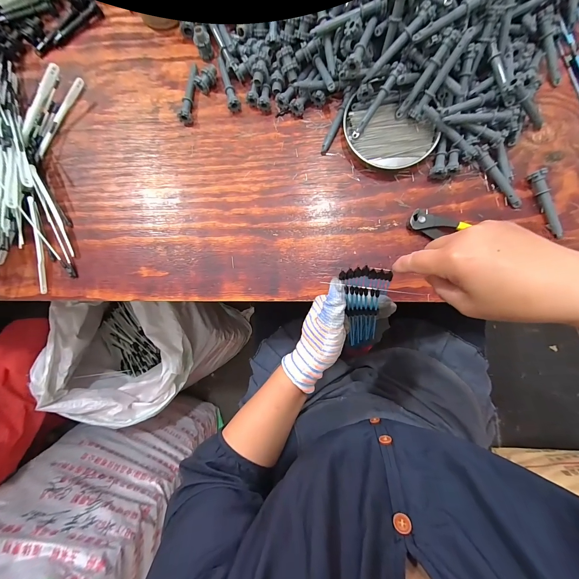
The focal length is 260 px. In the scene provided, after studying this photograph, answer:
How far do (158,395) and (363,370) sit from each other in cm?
50.4

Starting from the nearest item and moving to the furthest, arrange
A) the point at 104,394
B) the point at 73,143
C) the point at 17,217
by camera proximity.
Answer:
the point at 17,217 < the point at 73,143 < the point at 104,394

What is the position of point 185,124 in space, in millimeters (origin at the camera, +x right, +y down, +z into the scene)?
(-160, -255, 408)

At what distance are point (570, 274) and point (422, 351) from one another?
1.102ft

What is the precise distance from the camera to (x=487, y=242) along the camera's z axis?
0.19m

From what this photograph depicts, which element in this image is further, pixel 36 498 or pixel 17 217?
pixel 36 498

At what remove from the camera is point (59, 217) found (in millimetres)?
395

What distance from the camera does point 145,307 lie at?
0.66 meters

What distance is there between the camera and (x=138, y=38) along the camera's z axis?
42.7cm

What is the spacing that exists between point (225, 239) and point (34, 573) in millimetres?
607

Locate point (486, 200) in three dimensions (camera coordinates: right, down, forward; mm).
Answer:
(277, -125, 372)

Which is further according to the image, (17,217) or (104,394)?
(104,394)

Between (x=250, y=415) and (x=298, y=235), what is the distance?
25.0cm

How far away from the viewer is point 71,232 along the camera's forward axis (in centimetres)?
39.7

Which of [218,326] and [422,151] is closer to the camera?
[422,151]

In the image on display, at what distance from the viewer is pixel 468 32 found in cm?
30.5

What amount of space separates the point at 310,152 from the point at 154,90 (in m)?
0.27

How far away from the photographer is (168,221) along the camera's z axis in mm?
400

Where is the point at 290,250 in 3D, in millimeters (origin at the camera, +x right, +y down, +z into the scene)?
(1, -57, 381)

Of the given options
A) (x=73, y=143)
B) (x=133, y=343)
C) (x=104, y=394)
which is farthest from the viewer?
(x=133, y=343)

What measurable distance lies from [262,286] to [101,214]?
268 mm

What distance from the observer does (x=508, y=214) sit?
0.37 meters

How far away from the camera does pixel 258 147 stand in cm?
39.9
